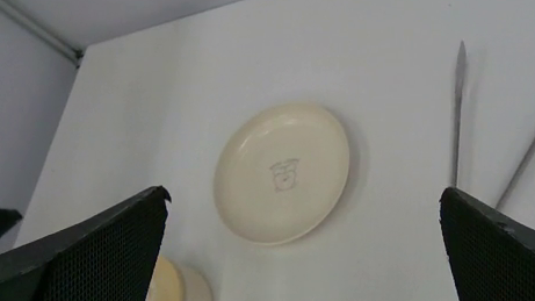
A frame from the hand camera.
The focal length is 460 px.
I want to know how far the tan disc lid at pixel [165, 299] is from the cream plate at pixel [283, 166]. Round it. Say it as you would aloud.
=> twenty-one centimetres
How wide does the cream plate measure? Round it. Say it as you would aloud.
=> nineteen centimetres
